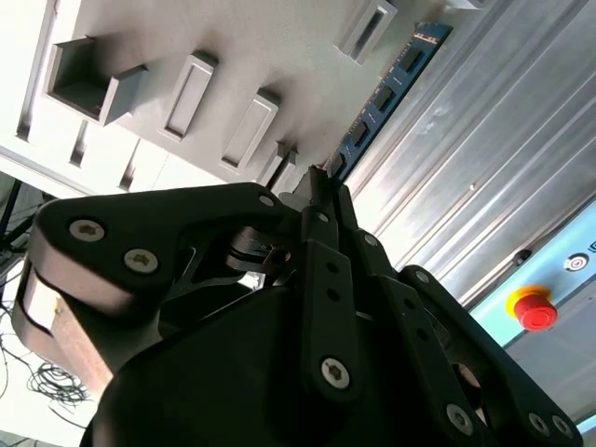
Taking depth into account, what's the distance between the spot at pixel (387, 304) and the spot at pixel (196, 378)? In centimetres, please. Digits only.
5.2
Are the camera and the spot at pixel (211, 328) separated by more than 20 centimeters?
No.
hey which is further back, the spot at pixel (522, 168) or the spot at pixel (196, 378)
spot at pixel (522, 168)
am i right that the spot at pixel (192, 267) is further from camera than the spot at pixel (267, 341)
Yes.
In this picture, how far from the camera is the spot at pixel (559, 291)? In centimetres, please. Digits only.
30.4
